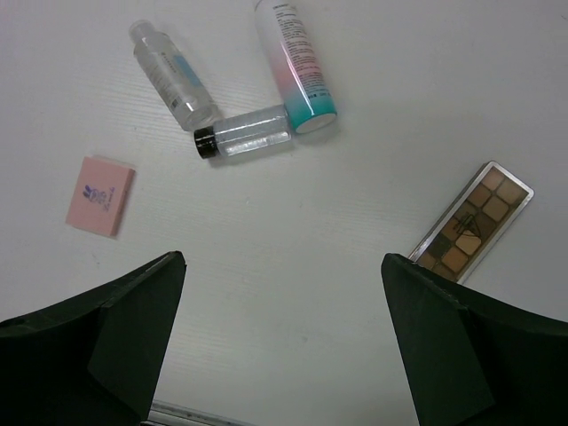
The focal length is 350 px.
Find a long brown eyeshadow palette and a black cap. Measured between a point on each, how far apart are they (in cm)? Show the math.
Long brown eyeshadow palette: at (493, 199), depth: about 32.6 cm
Black cap: at (204, 137), depth: about 32.7 cm
Difference in the image plane: about 27.8 cm
Depth difference = 32.7 - 32.6 = 0.1 cm
Distance = sqrt(difference in the image plane^2 + depth difference^2) = sqrt(27.8^2 + 0.1^2) = 27.8 cm
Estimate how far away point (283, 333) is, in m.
0.340
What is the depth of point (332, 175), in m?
0.346
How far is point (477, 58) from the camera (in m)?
0.342
